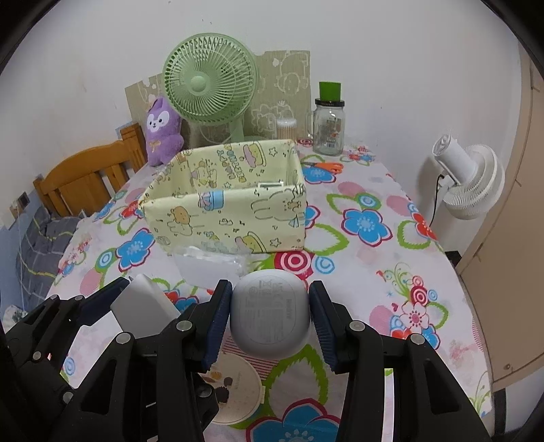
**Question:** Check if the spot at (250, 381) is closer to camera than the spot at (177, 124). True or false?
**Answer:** True.

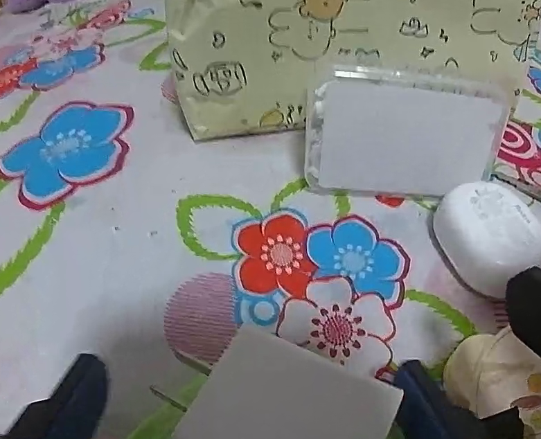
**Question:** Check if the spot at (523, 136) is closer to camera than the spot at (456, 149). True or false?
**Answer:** False.

